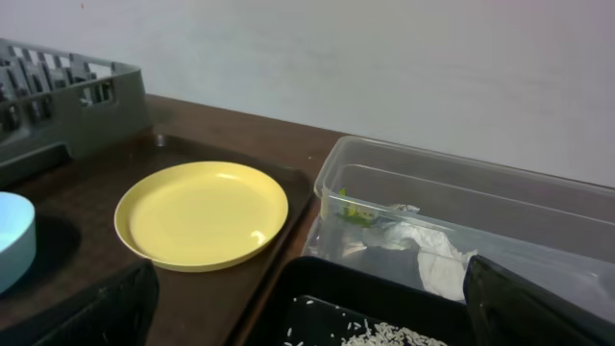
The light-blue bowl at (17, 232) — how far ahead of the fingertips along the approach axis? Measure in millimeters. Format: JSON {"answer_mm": 147}
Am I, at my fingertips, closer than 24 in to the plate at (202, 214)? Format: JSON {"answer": true}
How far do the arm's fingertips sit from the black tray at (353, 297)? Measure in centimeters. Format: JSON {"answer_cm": 19.5}
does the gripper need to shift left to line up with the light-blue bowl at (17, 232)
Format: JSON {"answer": true}
